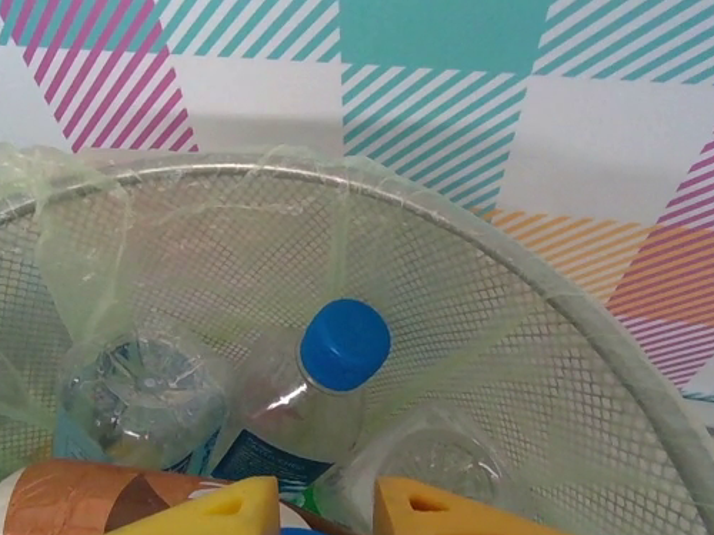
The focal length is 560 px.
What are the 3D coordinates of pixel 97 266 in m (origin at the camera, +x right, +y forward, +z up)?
(-0.091, 0.191, 0.001)

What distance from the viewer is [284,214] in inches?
7.50

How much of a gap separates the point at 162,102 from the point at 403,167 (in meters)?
0.14

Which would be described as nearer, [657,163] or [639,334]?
[657,163]

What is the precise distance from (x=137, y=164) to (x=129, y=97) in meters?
0.15

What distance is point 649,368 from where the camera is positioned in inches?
5.48

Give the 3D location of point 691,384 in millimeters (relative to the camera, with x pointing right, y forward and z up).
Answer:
(258, 445, -91)

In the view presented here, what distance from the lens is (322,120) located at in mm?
301

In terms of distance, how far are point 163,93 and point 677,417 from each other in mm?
278

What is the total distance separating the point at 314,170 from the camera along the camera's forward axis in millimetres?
182

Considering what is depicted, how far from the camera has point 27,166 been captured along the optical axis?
0.559 ft

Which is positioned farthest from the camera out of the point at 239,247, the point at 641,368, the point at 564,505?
the point at 239,247

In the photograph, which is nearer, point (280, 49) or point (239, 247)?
point (239, 247)

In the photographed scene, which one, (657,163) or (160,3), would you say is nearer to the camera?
(160,3)

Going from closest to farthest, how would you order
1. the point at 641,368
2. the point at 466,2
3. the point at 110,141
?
the point at 641,368 → the point at 466,2 → the point at 110,141

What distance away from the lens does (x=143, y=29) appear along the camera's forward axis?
0.27 metres

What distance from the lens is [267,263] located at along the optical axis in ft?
0.66

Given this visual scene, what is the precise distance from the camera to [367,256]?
0.625ft

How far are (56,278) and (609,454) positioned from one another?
180 millimetres

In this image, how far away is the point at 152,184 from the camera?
185 mm

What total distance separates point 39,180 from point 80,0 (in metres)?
0.14

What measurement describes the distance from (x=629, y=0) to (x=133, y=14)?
0.712 feet

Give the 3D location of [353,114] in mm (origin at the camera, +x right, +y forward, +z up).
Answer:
(-2, 295, 79)
